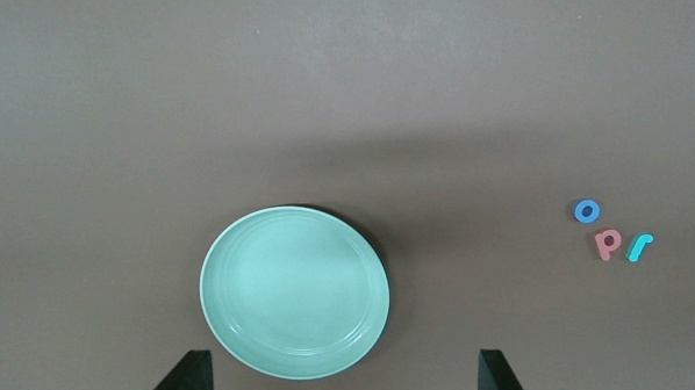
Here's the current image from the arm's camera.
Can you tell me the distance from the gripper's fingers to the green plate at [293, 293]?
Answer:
about 33.5 cm
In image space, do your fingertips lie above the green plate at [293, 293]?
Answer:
no
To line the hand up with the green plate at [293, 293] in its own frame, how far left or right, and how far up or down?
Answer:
left by 7.9 cm / down by 7.8 cm
